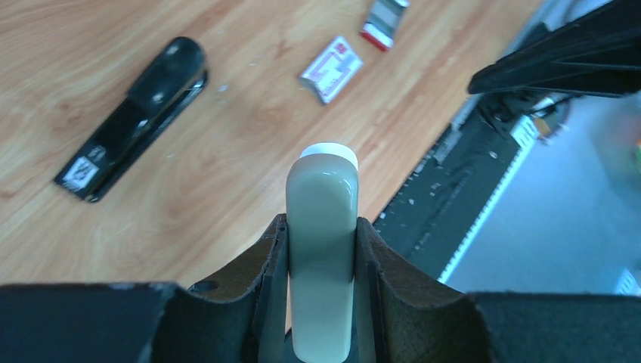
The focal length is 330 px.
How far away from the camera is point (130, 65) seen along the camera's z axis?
10.96 inches

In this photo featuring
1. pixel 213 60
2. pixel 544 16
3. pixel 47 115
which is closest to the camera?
pixel 47 115

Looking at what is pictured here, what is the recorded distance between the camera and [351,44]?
368 millimetres

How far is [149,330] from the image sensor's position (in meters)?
0.031

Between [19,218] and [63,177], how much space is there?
0.191 feet

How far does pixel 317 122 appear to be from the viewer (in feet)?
1.145

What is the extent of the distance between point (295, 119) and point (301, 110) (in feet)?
0.040

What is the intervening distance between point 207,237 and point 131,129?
0.376 feet

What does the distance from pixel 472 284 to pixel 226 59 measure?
0.404 m

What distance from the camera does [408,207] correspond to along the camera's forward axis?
393mm

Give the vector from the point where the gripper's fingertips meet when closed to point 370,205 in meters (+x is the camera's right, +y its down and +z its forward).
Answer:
(0.051, 0.006, 0.224)

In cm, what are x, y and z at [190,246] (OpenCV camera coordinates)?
(-12.3, 5.7, 29.6)

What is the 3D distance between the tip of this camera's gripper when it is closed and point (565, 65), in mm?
134

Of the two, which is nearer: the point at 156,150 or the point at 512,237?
the point at 156,150

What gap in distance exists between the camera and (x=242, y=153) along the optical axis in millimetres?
316

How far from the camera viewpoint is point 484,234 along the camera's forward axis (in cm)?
44.4

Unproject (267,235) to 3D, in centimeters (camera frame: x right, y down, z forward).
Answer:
(-2.1, 1.8, 11.6)

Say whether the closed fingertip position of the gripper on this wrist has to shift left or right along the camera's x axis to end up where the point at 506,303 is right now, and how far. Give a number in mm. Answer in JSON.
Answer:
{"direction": "right", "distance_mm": 20}

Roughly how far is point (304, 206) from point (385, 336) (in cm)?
6.1

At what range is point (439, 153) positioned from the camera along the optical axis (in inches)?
16.39

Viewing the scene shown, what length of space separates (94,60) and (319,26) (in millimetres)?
214

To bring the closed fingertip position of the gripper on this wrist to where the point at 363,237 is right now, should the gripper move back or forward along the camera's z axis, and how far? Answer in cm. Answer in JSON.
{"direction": "back", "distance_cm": 3.5}

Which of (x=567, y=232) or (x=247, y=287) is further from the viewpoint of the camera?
(x=567, y=232)

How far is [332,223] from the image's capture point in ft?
0.408

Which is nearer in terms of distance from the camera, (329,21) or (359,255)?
(359,255)

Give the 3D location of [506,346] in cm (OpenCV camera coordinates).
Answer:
(1.7, 1.6, 3.2)

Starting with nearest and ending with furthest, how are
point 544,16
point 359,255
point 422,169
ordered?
point 359,255 < point 422,169 < point 544,16
